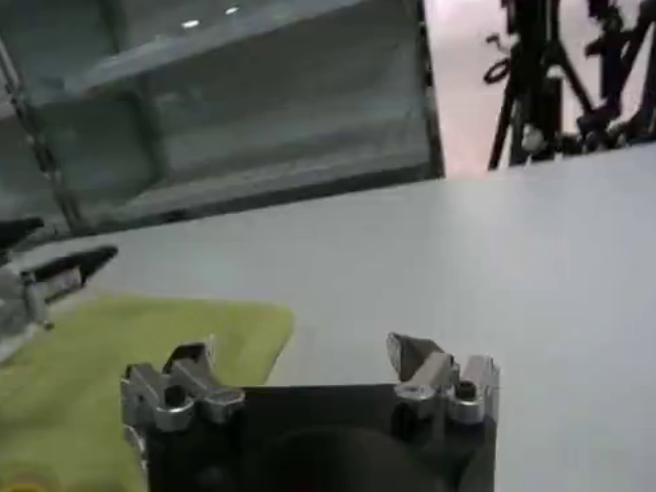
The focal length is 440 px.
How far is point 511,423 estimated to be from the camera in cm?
23.7

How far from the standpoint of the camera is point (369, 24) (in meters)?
1.265

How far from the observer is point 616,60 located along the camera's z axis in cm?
101.0

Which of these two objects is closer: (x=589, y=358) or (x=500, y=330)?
(x=589, y=358)

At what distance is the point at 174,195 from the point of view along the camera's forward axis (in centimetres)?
121.7

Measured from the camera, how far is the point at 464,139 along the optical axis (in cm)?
137.3

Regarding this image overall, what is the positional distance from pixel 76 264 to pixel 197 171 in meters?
1.203

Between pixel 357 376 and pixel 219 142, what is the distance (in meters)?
1.324

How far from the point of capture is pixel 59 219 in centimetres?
130.6

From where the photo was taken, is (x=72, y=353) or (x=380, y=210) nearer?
(x=72, y=353)

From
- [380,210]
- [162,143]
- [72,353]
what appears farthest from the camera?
[162,143]

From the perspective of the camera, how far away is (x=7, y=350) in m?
0.443

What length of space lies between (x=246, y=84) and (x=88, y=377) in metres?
1.208

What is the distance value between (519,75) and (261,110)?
2.463 feet

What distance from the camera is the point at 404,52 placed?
4.196ft

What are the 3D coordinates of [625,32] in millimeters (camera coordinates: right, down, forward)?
(621, -445, 975)

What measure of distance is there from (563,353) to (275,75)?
1.275 metres

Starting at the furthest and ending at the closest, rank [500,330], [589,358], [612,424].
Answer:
[500,330]
[589,358]
[612,424]

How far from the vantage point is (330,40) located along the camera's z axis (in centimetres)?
129.8

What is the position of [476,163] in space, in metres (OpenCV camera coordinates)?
(0.451, -0.250, 1.394)

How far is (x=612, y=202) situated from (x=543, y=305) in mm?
187

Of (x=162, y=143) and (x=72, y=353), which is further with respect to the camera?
(x=162, y=143)

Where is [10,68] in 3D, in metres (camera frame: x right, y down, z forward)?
(-0.770, -0.429, 1.015)
